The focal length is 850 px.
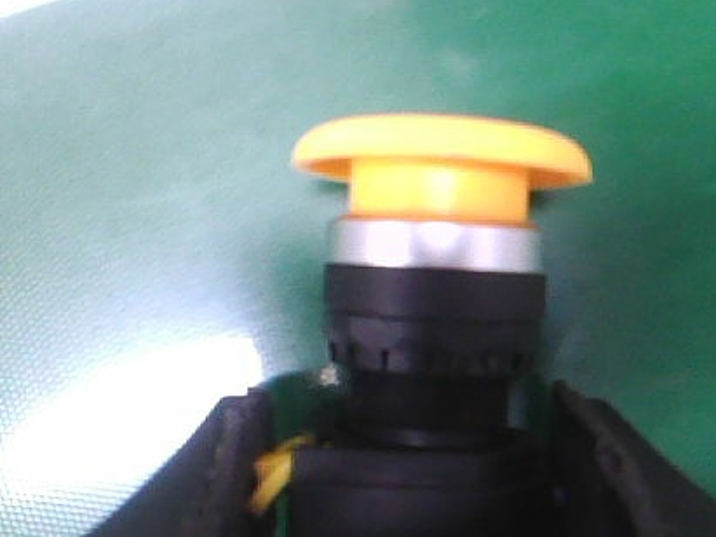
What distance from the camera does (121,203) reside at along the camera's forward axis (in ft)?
0.460

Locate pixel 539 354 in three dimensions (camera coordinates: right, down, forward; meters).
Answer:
(0.030, 0.014, 0.138)

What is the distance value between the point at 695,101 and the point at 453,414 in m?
0.071

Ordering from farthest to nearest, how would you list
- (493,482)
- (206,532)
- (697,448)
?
1. (697,448)
2. (493,482)
3. (206,532)

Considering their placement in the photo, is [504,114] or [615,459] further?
[504,114]

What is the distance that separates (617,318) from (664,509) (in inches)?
2.19

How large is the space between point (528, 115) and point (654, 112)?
0.021 m

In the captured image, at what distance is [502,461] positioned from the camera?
0.355 ft

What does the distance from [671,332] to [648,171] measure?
0.027 m

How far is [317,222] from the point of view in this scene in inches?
5.46

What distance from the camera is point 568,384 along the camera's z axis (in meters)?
0.138

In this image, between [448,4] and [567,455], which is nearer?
[567,455]

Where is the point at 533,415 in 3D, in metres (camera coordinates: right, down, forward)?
(0.029, 0.024, 0.138)

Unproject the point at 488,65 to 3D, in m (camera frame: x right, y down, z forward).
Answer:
(0.022, -0.034, 0.140)

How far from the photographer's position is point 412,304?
0.108 m

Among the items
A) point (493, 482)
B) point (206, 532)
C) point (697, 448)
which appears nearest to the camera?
point (206, 532)

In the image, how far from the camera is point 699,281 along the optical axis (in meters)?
0.138

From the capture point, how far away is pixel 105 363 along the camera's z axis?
0.139 meters

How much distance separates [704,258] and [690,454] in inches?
1.25

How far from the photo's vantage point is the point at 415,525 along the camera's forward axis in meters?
0.105

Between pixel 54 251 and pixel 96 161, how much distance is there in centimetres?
1.6

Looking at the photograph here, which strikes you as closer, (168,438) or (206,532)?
(206,532)

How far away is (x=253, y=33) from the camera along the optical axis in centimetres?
14.1
